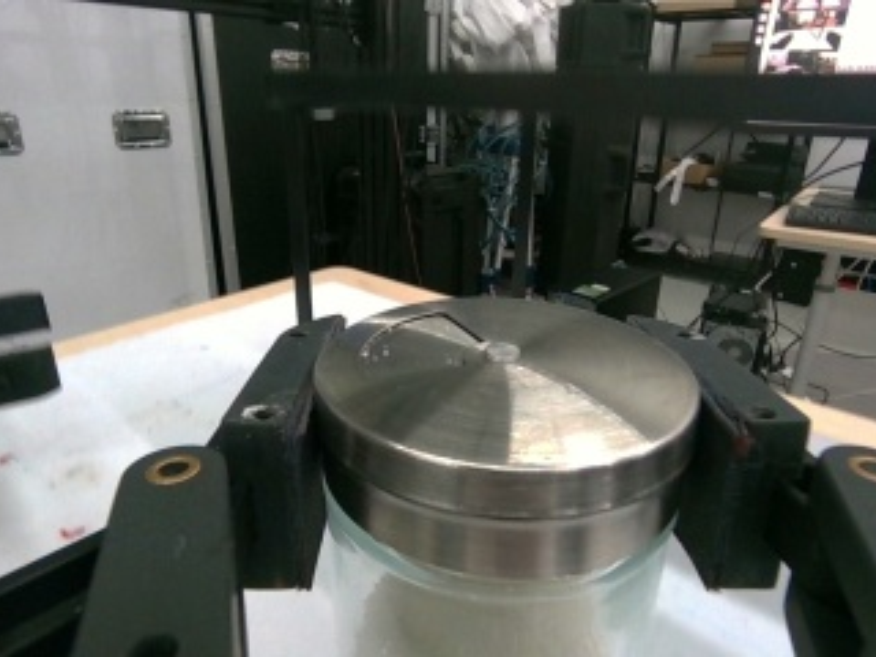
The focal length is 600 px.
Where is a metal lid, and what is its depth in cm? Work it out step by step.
Location: (507, 406)
Edge pixels: (324, 438), (685, 438)
Apparent size = 685 - 324 = 361 px
True size ~ 4.4 cm
Depth = focal length * true size / apparent size = 600 * 4.4 / 361 = 7.3 cm
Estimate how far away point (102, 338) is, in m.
0.581
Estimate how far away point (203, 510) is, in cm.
6.0
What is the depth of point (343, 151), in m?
2.091
